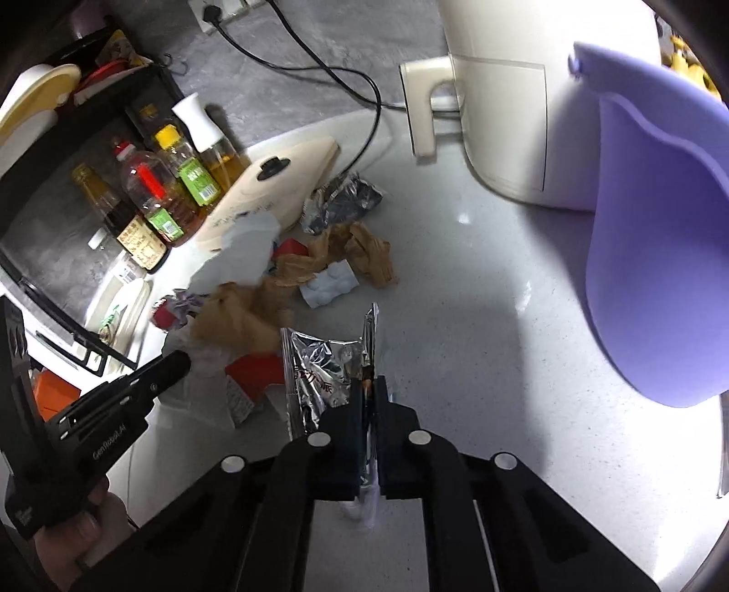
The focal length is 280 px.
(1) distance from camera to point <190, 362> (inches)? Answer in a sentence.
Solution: Relative to the camera, point <190, 362> sits at a depth of 6.6 inches.
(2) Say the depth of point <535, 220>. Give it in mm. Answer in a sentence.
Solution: Measured from the camera, point <535, 220> is 206 millimetres away.
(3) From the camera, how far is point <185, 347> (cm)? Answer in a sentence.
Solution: The estimated depth of point <185, 347> from the camera is 17.1 centimetres.
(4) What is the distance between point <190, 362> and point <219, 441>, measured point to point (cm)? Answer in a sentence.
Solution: As the crow flies, point <190, 362> to point <219, 441> is 6.8 centimetres.
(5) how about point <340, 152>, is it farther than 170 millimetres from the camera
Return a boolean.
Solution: true
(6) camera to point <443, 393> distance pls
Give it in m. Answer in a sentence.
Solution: Relative to the camera, point <443, 393> sits at a depth of 0.157 metres.
